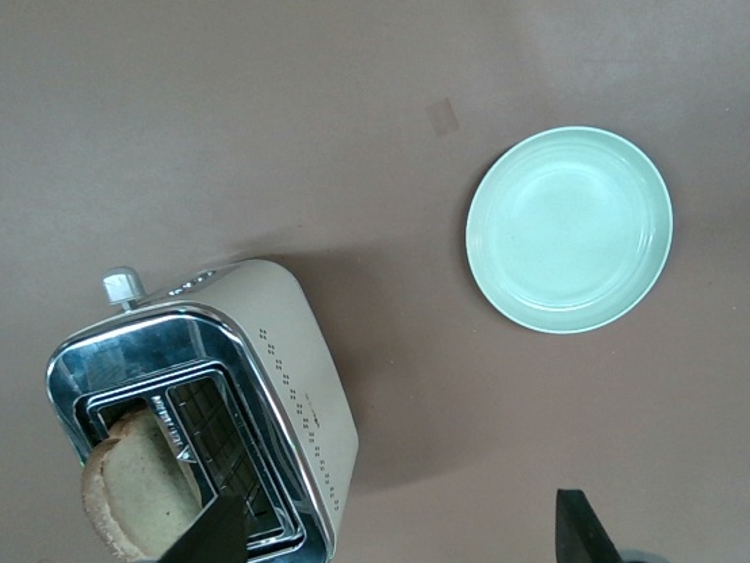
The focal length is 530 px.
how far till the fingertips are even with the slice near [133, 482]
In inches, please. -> approximately 7.4 inches
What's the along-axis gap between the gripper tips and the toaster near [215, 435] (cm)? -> approximately 23.2 centimeters
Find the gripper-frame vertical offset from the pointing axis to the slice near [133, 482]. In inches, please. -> 3.0 inches down
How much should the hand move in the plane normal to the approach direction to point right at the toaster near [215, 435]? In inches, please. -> 6.3 inches to the left, then 2.3 inches down
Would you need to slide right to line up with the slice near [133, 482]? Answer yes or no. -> no
